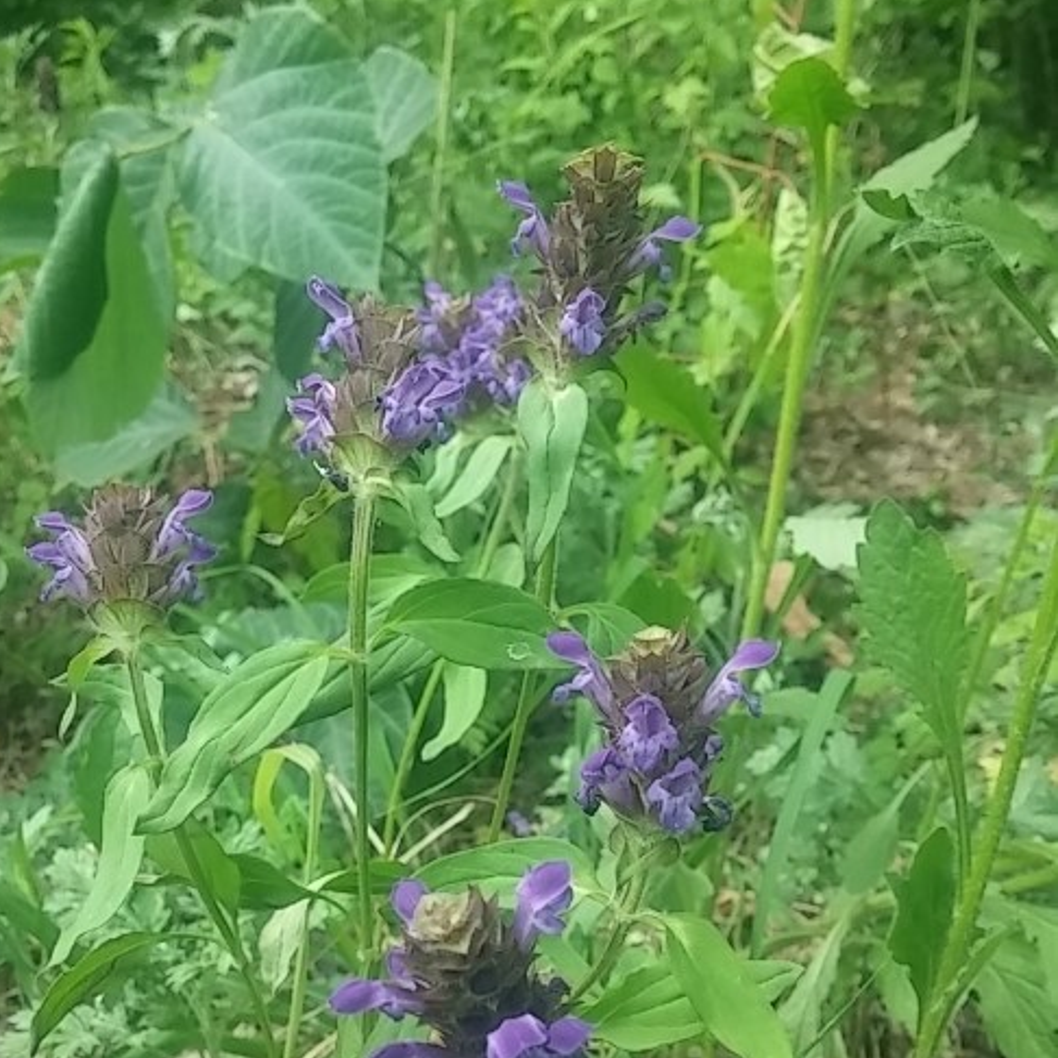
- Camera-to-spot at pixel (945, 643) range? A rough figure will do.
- around 420 mm
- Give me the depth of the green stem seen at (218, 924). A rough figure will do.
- around 422 mm
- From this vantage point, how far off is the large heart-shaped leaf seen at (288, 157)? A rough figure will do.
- around 618 mm
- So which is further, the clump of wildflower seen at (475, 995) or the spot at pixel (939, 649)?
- the spot at pixel (939, 649)
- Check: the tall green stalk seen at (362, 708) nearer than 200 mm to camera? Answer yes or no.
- no
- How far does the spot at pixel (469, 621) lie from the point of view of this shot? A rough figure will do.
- around 394 mm
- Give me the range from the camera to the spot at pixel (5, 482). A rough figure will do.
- around 774 mm
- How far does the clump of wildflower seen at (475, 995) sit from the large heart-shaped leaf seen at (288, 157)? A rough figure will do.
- around 331 mm
